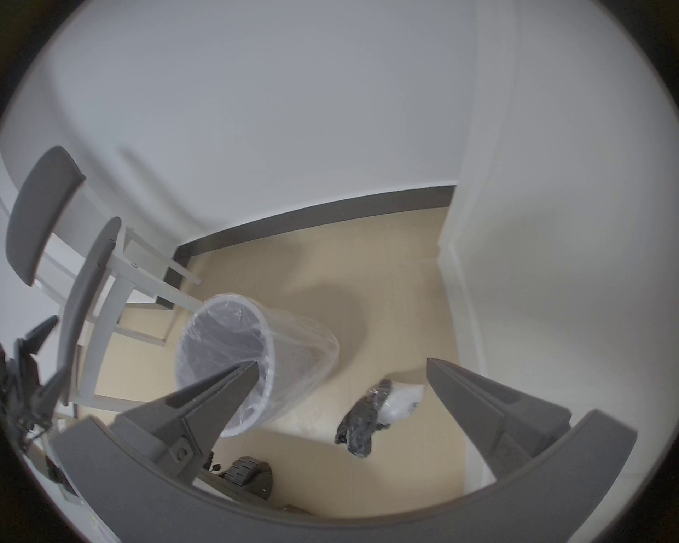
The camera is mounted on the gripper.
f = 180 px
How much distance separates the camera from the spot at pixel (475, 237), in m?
0.241 m
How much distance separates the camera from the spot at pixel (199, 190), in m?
0.474 m
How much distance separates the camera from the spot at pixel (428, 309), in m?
0.435 m
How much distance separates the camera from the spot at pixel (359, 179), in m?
0.490 m
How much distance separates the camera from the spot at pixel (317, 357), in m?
0.305 m
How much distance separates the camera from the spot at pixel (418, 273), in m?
0.485 m
